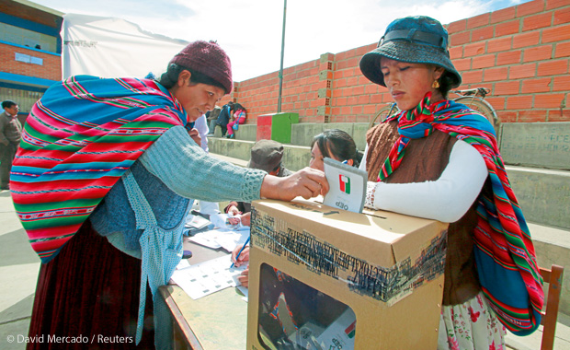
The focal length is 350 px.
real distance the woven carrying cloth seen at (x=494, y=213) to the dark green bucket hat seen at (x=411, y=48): 556 millimetres.
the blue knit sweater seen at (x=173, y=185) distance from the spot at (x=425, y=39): 919 millimetres.
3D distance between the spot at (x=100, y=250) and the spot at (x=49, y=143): 419 millimetres.
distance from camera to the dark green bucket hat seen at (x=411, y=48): 1099 millimetres.
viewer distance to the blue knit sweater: 1113 millimetres.
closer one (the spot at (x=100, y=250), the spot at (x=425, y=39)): The spot at (x=425, y=39).
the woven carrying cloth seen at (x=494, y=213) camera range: 1006 millimetres.
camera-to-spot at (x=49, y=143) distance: 1160 millimetres.
